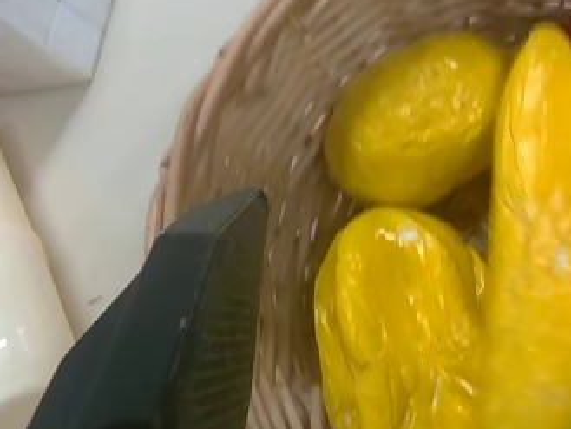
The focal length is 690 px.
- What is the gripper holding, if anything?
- The gripper does not appear to be holding anything.
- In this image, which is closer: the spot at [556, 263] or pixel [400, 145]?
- the spot at [556, 263]
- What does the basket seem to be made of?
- Woven wicker
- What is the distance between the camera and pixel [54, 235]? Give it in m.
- 0.329 metres
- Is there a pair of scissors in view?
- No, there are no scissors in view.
